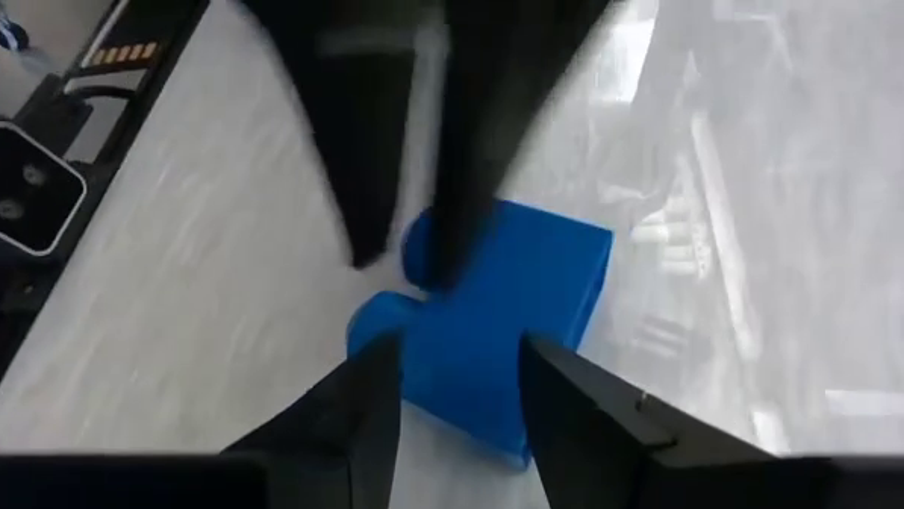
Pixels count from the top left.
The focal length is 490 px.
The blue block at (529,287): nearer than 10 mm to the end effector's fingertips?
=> no
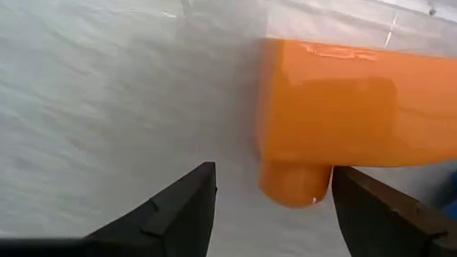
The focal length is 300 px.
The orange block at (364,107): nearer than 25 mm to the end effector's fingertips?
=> no
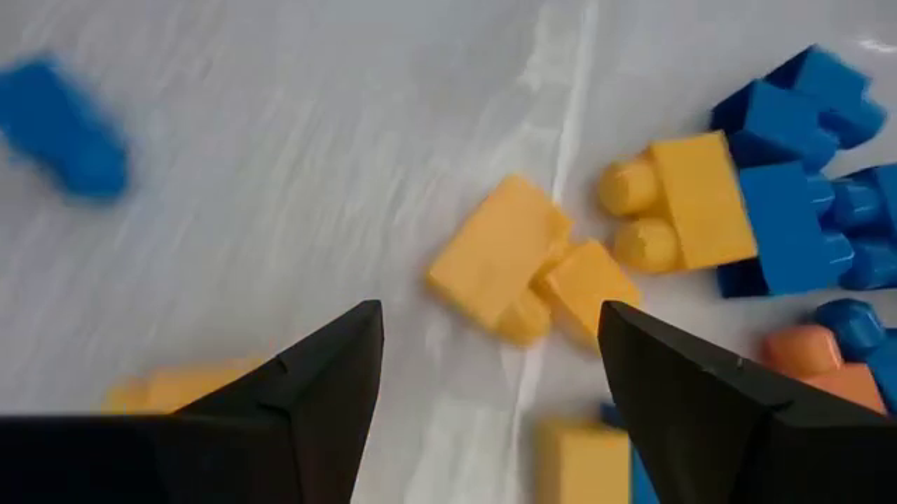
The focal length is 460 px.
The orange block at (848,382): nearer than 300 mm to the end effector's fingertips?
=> yes
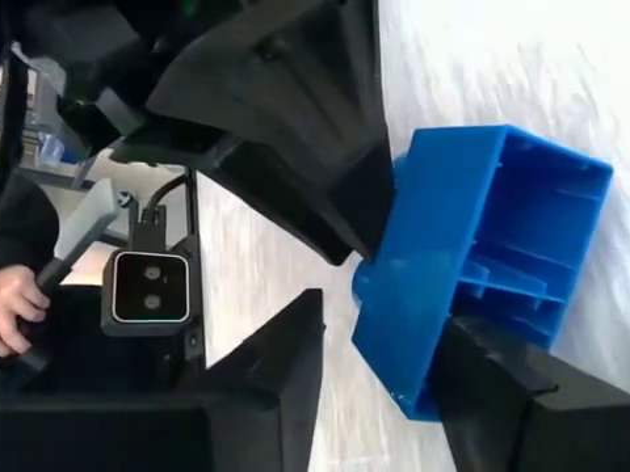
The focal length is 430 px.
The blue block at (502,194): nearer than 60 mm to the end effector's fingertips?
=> yes
